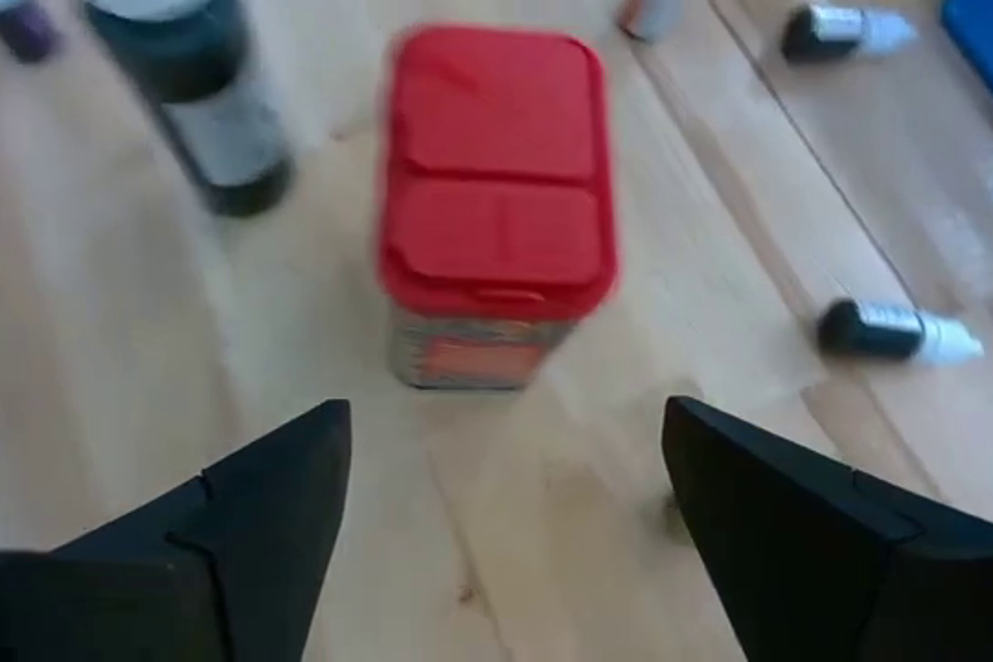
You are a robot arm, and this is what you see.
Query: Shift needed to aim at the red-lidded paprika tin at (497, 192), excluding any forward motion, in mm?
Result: Left: 5 mm and up: 40 mm.
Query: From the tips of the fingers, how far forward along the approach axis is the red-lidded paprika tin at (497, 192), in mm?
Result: About 21 mm.
